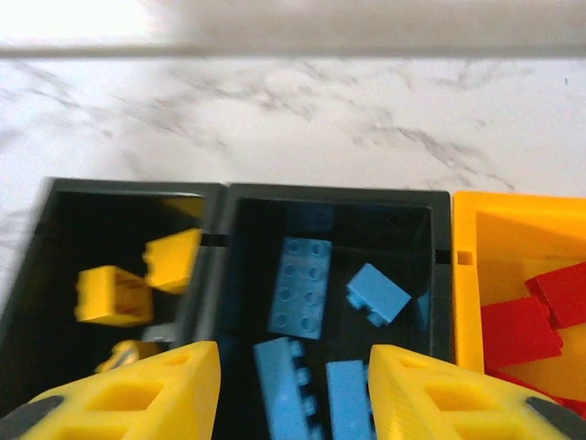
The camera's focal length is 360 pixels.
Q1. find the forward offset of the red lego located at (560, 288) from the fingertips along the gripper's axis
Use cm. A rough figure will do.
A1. The fingertips would draw level with the red lego located at (560, 288) after a forward move of 11 cm.

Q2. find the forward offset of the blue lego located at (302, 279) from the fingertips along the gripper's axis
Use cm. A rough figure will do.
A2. The fingertips would draw level with the blue lego located at (302, 279) after a forward move of 13 cm.

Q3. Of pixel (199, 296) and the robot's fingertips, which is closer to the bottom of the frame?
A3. The robot's fingertips are closer to the bottom edge than pixel (199, 296).

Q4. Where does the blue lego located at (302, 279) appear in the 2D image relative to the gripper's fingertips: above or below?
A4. In the 2D image, the blue lego located at (302, 279) is above the gripper's fingertips.

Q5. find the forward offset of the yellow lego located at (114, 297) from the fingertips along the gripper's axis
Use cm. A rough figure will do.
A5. The fingertips would draw level with the yellow lego located at (114, 297) after a forward move of 12 cm.

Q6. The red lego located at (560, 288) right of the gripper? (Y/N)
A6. Y

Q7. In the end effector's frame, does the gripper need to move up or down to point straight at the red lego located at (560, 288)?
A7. In the gripper frame, pointing straight at the red lego located at (560, 288) requires the gripper to move down.

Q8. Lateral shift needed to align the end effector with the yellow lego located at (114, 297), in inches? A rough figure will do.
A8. Centering the tool tip on the yellow lego located at (114, 297) calls for a sideways translation of 5 in left.

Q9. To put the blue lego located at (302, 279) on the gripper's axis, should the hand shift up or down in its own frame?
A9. In the end effector's frame, the vertical direction toward the blue lego located at (302, 279) is down.

